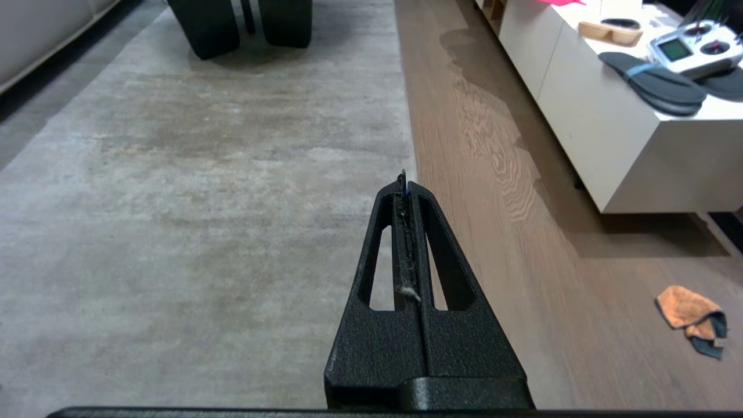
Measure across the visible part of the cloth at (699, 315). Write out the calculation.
Physical span ≈ 10.0 cm
Edge pixels: (684, 333), (713, 301)
Apparent span = √((713 - 684)² + (333 - 301)²) = 43 px
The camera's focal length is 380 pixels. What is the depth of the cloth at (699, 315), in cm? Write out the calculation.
Depth = focal length · physical span / apparent span = 380 · 10.0 / 43 = 88.4 cm
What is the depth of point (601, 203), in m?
1.002
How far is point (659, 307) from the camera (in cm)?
93.6
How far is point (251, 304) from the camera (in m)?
0.942
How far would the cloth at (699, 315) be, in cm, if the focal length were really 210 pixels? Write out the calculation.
Depth = focal length · physical span / apparent span = 210 · 10.0 / 43 = 48.8 cm
